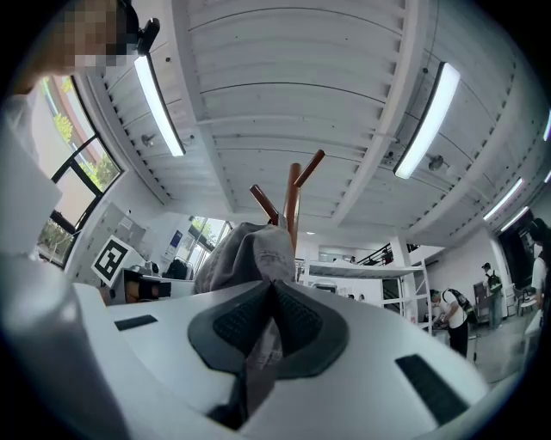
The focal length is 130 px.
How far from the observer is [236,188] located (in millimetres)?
2187

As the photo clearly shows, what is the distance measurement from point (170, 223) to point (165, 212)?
0.37m

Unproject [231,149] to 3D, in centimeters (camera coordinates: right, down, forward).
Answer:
(-57.3, -90.1, 156.2)

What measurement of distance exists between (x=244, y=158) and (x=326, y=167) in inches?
43.33

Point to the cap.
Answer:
(244, 256)

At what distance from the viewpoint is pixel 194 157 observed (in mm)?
1716

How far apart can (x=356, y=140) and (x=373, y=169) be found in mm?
374

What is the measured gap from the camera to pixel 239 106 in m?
1.09

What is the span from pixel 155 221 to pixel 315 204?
3586 mm

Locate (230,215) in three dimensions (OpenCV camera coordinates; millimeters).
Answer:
(-879, -53, 2512)

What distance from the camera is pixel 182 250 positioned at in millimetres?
3942

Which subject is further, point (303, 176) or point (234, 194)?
point (234, 194)

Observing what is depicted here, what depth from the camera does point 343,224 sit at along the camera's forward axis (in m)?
2.32

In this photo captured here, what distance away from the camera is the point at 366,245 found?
5200mm

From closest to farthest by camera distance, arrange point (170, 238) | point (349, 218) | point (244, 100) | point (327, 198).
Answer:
point (244, 100), point (327, 198), point (349, 218), point (170, 238)

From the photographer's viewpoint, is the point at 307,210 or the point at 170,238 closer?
the point at 307,210

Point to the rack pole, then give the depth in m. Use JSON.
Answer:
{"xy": [293, 202], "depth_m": 0.267}

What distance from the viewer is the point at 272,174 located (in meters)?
1.82

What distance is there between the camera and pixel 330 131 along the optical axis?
3.855ft
